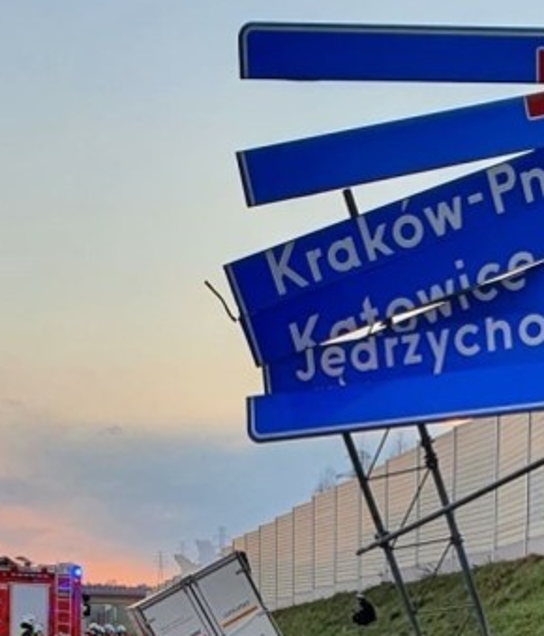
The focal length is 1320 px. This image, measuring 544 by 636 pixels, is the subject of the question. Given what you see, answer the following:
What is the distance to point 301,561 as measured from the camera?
4414cm

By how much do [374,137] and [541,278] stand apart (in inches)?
62.7

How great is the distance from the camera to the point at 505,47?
9.63 metres

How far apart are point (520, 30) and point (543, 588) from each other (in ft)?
48.3

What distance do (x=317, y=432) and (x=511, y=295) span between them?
68.0 inches

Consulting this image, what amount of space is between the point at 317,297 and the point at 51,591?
82.6ft

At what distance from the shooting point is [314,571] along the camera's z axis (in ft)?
139

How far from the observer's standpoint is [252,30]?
966 centimetres

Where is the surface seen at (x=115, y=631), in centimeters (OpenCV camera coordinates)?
(-555, 1109, 4635)

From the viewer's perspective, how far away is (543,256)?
375 inches

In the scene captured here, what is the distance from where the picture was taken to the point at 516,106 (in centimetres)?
973

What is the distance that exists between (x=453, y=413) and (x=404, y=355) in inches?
22.3

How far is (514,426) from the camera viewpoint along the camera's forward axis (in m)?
27.1

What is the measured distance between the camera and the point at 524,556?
2581cm

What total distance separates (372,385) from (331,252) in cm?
102

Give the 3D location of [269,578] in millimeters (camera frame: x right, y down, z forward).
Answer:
(-108, 9793, 49214)

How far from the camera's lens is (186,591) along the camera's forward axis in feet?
81.8

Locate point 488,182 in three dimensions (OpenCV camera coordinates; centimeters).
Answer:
(157, -97, 965)
